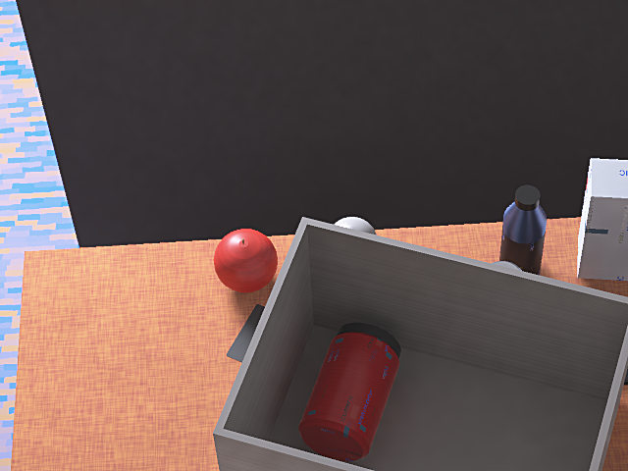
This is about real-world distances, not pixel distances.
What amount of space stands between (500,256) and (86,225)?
0.87 meters

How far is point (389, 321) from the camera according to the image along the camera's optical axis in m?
2.07

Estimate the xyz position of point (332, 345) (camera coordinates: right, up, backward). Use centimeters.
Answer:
(2.2, -13.3, -203.3)

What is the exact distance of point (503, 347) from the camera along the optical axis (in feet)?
6.66

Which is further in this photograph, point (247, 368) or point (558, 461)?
point (558, 461)

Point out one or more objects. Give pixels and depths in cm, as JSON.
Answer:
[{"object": "bottle", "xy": [524, 231], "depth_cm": 206.4}]

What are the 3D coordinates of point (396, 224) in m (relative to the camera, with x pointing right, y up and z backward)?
(0.138, 0.019, -2.804)

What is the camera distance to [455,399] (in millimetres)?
2062

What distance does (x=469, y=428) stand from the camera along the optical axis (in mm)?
2038

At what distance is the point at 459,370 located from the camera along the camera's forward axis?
2.09 metres

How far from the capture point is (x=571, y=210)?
2797 mm

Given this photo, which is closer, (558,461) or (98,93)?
(558,461)

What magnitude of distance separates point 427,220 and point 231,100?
17.73 inches

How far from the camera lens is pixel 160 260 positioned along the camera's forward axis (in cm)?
220.3

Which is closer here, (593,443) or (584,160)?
(593,443)

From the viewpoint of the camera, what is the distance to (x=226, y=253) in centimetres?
212.1

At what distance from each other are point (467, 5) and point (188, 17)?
15.53 inches

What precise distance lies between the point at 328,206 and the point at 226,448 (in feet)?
3.23
